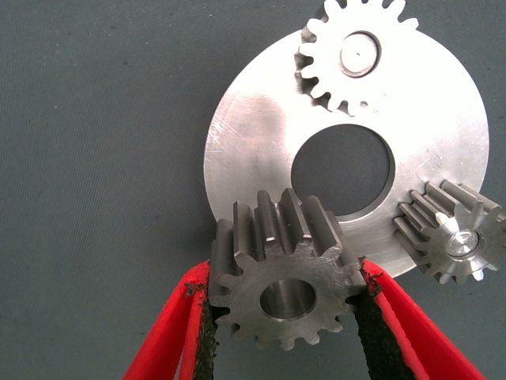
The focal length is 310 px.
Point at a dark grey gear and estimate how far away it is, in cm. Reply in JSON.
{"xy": [286, 273], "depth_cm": 7.7}
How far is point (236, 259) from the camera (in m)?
0.074
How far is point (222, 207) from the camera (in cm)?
15.8
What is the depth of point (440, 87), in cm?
13.1
